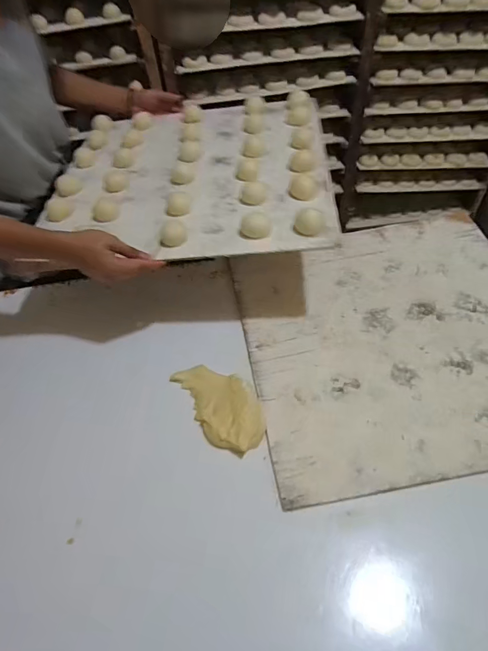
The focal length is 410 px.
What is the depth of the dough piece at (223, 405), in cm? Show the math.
Edges: (197, 366), (250, 451)
Physical size ≈ 16.9 cm
Size in pixels = sqrt((250 - 197)^2 + (451 - 366)^2) = 100 px
Depth = focal length * physical size / size in pixels = 410 * 16.9 / 100 = 69.3 cm
